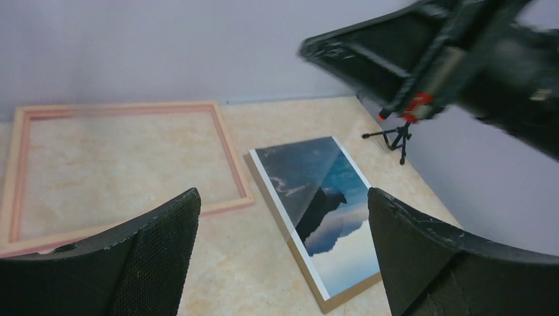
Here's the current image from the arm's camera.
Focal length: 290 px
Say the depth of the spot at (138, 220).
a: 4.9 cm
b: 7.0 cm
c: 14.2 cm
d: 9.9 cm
d: 9.9 cm
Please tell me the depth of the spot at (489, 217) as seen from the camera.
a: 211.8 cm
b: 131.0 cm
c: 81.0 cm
c: 81.0 cm
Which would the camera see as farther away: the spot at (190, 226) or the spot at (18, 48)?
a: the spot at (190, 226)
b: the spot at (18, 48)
b: the spot at (18, 48)
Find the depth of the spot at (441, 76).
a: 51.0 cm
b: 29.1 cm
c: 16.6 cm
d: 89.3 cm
c: 16.6 cm
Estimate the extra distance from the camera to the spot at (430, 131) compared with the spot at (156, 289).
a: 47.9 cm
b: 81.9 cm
b: 81.9 cm
